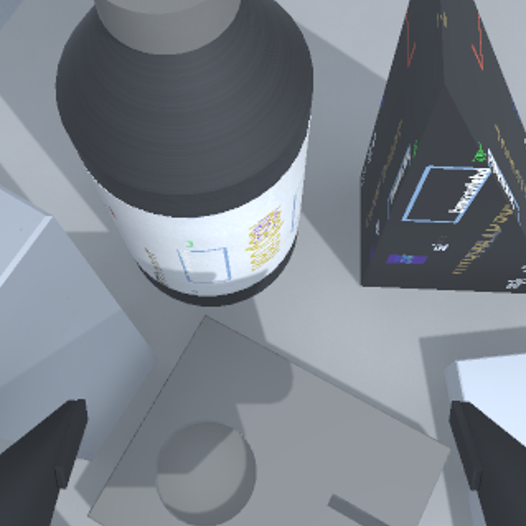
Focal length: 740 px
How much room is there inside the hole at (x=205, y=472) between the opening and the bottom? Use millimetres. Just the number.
7
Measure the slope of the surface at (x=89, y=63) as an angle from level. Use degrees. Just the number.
57
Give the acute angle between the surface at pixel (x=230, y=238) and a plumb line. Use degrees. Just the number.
0
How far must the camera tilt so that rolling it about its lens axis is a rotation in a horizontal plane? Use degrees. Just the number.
18
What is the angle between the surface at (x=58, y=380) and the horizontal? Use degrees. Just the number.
90
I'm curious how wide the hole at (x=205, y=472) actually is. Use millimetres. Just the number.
32
